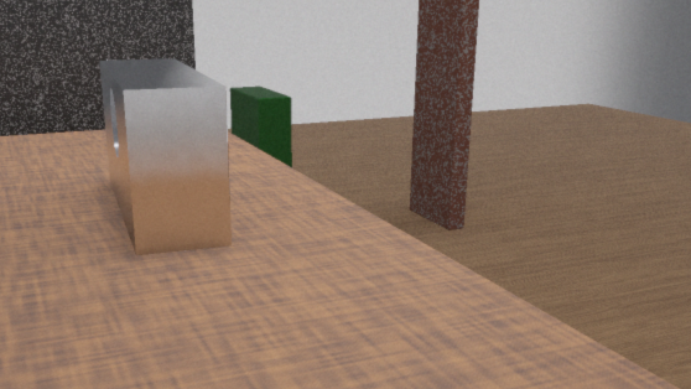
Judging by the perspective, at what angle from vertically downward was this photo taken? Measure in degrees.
75
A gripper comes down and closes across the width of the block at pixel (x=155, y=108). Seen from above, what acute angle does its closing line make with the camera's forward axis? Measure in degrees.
69
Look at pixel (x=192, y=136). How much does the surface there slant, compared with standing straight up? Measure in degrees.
0
